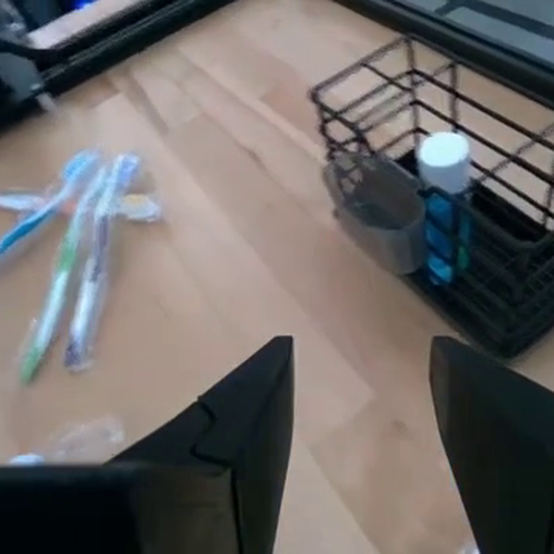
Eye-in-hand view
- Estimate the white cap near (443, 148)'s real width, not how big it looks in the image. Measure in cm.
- 2 cm
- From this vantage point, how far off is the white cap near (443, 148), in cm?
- Estimated at 22 cm.
